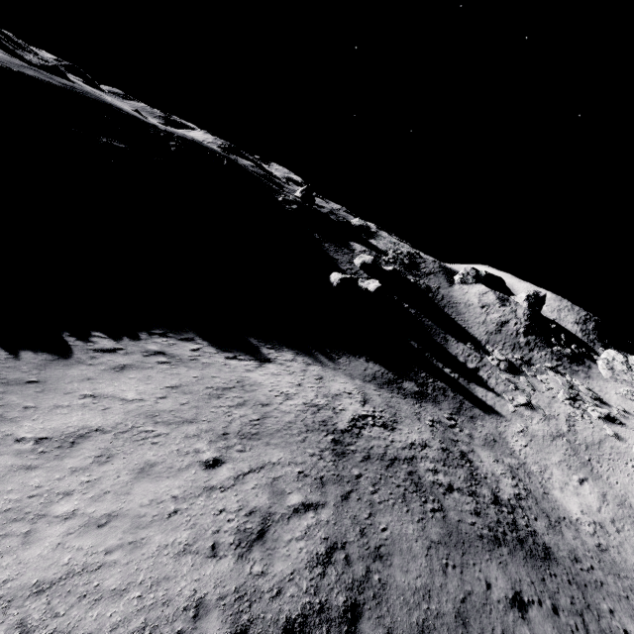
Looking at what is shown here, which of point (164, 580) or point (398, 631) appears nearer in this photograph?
point (164, 580)

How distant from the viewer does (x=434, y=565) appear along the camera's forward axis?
11.2m

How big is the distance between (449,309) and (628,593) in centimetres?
2937

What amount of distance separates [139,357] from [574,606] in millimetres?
21204

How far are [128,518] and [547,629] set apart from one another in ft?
48.4

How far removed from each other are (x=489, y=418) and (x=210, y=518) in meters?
27.3

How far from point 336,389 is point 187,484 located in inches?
451

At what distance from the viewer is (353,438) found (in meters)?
15.8

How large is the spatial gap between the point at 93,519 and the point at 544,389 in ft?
130

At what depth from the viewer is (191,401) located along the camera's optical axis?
1291 centimetres

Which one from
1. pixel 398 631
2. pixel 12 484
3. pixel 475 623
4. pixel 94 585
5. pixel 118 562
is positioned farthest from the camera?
pixel 475 623

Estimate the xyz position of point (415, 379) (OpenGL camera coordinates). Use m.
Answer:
(8.84, -5.64, -28.42)

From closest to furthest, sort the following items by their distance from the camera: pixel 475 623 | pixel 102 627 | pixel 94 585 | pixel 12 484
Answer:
pixel 102 627 < pixel 94 585 < pixel 12 484 < pixel 475 623

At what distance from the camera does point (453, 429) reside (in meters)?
24.0

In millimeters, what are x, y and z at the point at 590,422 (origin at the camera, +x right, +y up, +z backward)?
(26759, -10307, -30969)

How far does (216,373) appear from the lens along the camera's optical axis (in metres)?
15.4

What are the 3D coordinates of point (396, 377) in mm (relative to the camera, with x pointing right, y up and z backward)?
(6808, -5201, -27062)

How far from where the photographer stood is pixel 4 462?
811 cm

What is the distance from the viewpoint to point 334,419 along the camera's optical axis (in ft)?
54.2

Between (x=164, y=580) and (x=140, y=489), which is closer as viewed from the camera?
(x=164, y=580)

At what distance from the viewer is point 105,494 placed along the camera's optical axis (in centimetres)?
838

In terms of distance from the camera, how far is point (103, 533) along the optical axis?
24.9 feet

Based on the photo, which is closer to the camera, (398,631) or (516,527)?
(398,631)
